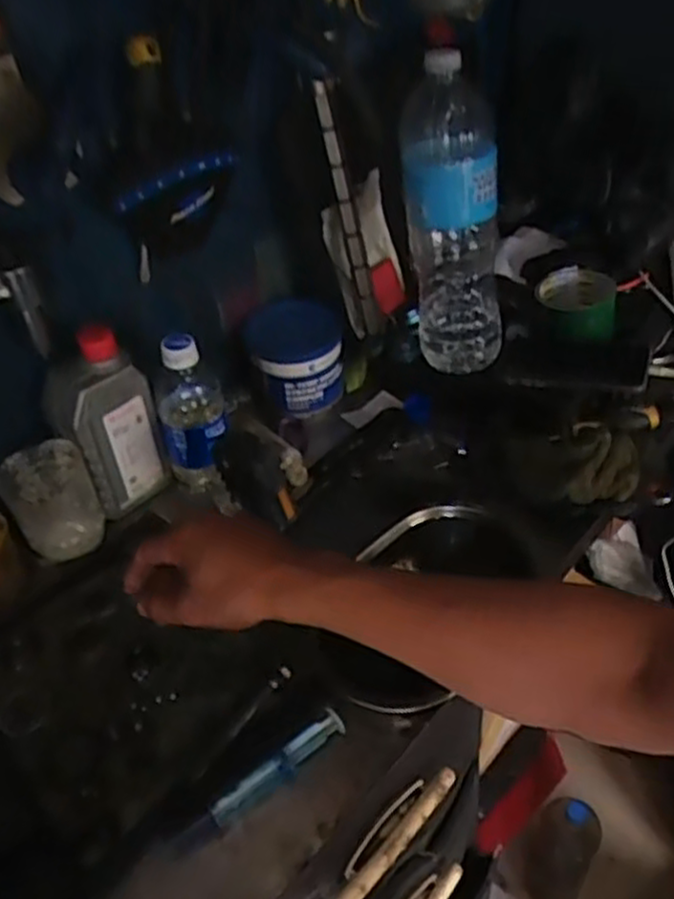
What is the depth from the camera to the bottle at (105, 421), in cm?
70.5
